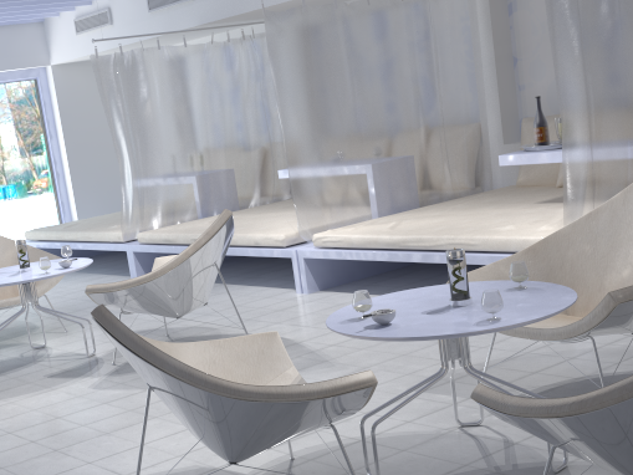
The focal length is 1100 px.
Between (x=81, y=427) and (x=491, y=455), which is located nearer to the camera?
(x=491, y=455)

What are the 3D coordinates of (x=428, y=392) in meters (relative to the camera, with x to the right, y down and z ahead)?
(0.47, 0.65, 4.68)

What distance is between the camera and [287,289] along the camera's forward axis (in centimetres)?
766

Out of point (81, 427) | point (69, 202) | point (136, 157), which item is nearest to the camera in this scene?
point (81, 427)

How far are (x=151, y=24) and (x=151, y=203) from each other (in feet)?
6.01

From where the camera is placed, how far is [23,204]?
43.7 ft

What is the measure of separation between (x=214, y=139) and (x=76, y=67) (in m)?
2.94

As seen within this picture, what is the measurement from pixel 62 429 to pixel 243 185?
204 inches

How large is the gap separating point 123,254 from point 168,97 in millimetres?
2265

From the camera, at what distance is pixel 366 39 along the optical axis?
7.71 meters

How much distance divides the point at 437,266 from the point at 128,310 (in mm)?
2566

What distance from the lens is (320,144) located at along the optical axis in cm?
748

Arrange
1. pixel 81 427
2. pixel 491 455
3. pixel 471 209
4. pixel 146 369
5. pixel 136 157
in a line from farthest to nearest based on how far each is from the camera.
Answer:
pixel 136 157 → pixel 471 209 → pixel 81 427 → pixel 491 455 → pixel 146 369

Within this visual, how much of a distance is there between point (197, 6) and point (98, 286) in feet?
13.9

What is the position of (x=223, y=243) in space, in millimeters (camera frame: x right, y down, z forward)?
(-509, 30, 6017)

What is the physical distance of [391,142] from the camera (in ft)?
25.9

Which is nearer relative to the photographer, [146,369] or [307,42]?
[146,369]

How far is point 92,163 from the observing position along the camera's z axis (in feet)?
39.2

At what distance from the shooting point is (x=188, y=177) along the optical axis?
9423mm

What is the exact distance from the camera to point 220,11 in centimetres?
920

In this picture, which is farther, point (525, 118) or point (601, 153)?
point (525, 118)

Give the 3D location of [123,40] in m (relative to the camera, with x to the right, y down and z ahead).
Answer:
(-1.82, -1.86, 10.43)

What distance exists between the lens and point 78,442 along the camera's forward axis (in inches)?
180
